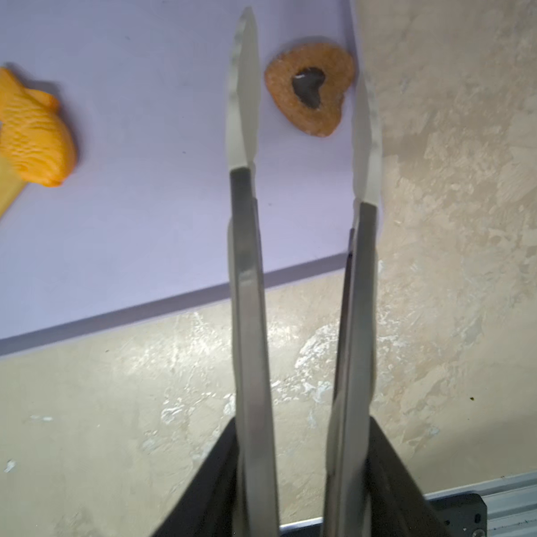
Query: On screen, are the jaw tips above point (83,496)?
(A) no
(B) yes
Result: B
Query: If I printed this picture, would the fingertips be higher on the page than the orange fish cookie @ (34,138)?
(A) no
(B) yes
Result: A
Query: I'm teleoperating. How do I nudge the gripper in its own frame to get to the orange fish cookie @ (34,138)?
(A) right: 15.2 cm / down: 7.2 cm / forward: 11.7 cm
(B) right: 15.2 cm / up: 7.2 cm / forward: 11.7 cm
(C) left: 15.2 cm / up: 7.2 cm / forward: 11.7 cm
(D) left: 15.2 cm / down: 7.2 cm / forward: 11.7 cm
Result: C
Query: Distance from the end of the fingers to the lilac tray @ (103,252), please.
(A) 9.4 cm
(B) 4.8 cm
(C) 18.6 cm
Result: C
